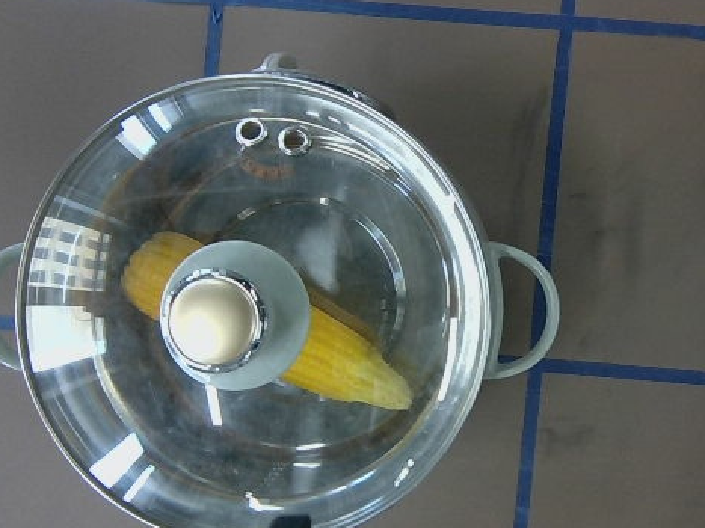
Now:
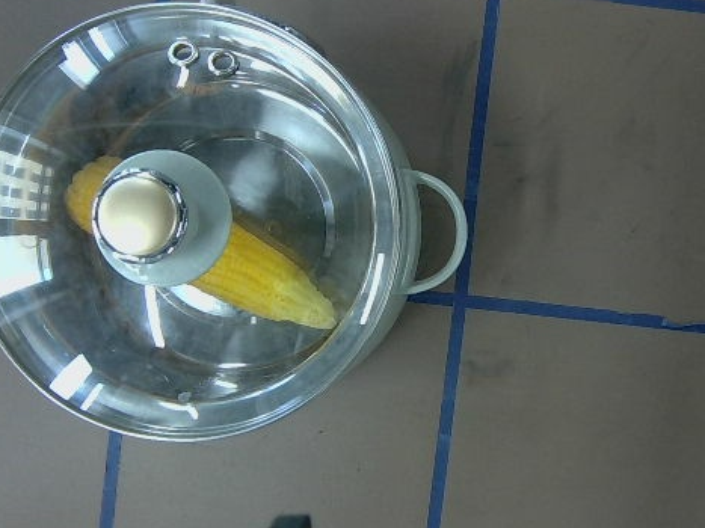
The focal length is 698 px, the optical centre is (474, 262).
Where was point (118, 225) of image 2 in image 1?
[190, 331]
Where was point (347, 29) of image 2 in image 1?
[409, 78]
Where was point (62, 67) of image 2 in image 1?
[120, 139]
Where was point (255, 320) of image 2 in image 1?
[324, 398]
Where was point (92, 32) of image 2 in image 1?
[152, 107]
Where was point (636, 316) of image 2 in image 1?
out of view
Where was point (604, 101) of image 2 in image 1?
[686, 146]
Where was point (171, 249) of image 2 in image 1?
[248, 354]
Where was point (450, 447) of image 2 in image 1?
[529, 521]
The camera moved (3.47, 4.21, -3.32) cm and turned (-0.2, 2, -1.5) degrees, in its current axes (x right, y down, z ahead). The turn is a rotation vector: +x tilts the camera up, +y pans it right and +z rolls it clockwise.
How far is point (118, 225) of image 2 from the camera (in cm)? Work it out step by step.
Match in image 1: (190, 331)
Lens distortion: small
Without the rotation = (190, 331) rotated by (0.2, -2, 1.5) degrees = (160, 322)
Parallax in y = 322 − 225 = 97 px
Pixels from centre = 322 − 262 = 60 px
Depth = (focal length × move down − pixels from centre × move ahead) ÷ parallax = (698 × 4.21 − 60 × (-3.32)) ÷ 97 = (2938.58 − (-199.2)) ÷ 97 = 3137.78 ÷ 97 = 32.3 cm
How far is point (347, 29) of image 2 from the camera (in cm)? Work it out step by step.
Match in image 1: (409, 78)
Lens distortion: small
Without the rotation = (409, 78) rotated by (0.2, -2, 1.5) degrees = (389, 73)
Parallax in y = 73 − 29 = 44 px
Pixels from centre = 73 − 262 = -189 px
Depth = (focal length × move down − pixels from centre × move ahead) ÷ parallax = (698 × 4.21 − (-189) × (-3.32)) ÷ 44 = (2938.58 − 627.48) ÷ 44 = 2311.1 ÷ 44 = 52.5 cm
